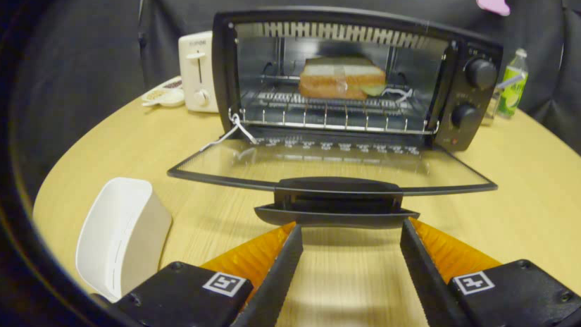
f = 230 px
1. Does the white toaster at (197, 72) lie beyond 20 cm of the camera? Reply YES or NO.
YES
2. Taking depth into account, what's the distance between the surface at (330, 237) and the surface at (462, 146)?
about 22.2 cm
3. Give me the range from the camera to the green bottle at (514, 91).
about 30.0 cm
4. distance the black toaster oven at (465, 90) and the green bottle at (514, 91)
about 32.1 cm
